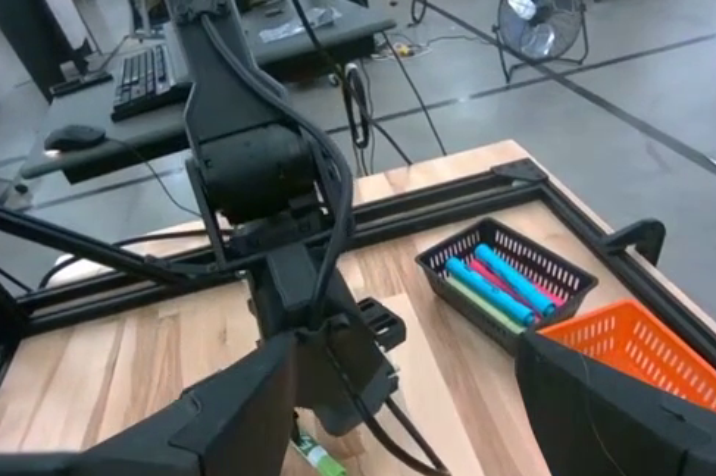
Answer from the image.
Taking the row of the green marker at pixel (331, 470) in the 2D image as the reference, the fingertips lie above it.
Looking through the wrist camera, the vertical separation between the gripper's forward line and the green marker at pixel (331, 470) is 245 mm down.
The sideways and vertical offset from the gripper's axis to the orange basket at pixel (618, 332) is 227 mm right and 155 mm down.
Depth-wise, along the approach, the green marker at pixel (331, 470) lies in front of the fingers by 217 mm.
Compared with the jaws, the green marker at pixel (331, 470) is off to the left.
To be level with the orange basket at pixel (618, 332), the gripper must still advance 293 mm.
